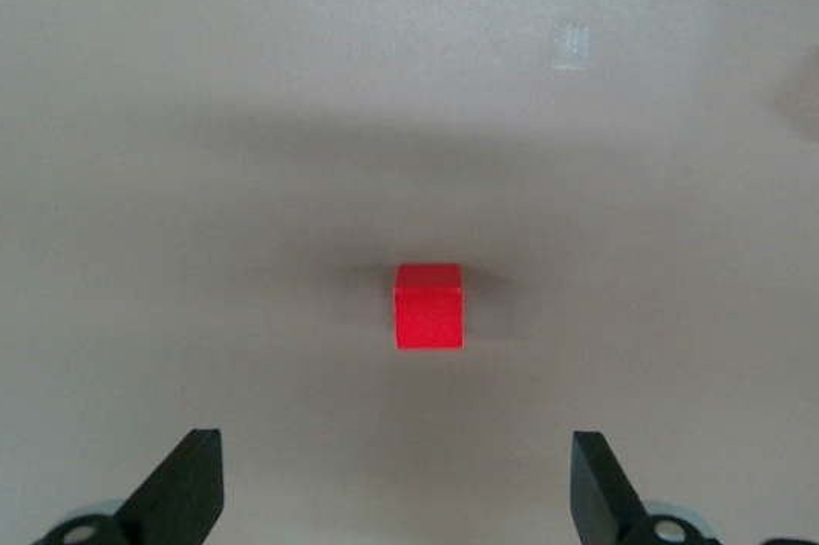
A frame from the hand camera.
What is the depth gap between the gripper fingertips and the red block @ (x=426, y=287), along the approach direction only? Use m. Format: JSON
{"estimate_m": 0.262}

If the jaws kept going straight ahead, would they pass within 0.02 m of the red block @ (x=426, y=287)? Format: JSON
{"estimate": true}

